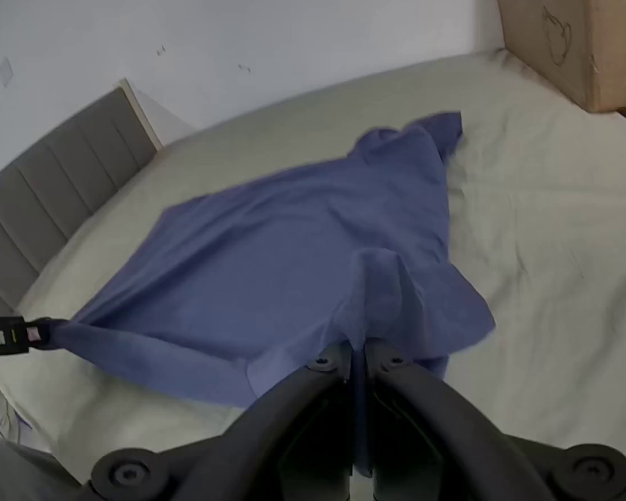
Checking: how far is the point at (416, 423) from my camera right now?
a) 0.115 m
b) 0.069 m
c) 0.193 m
b) 0.069 m
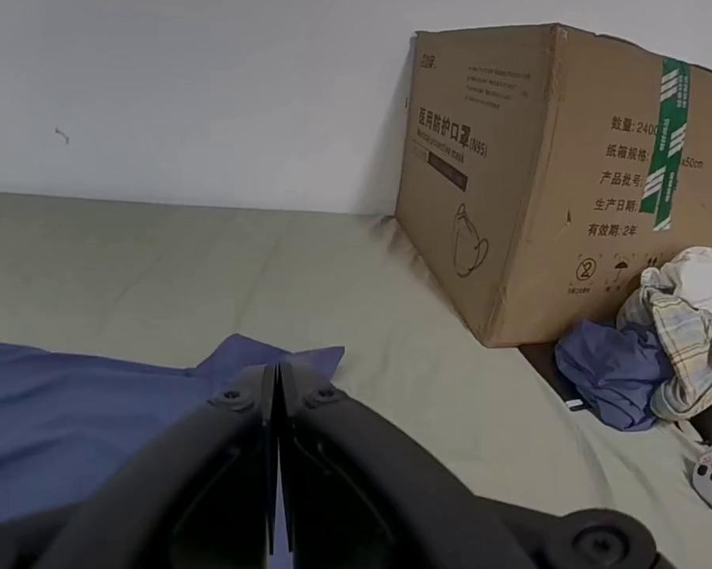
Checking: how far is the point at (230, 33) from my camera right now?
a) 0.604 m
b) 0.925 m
b) 0.925 m
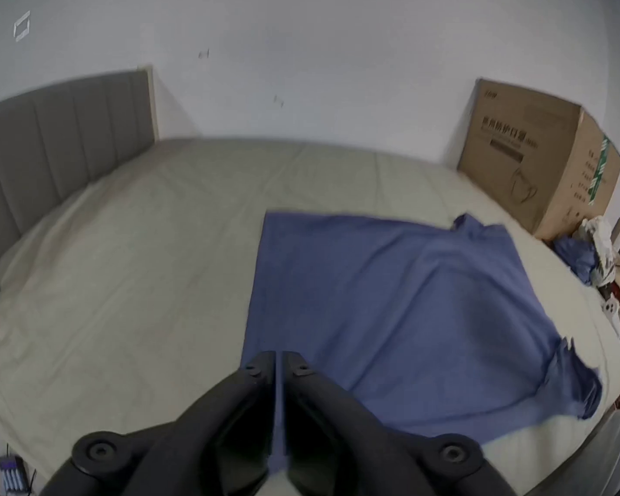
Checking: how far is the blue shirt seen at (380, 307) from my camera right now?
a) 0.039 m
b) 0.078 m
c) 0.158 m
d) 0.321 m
d) 0.321 m
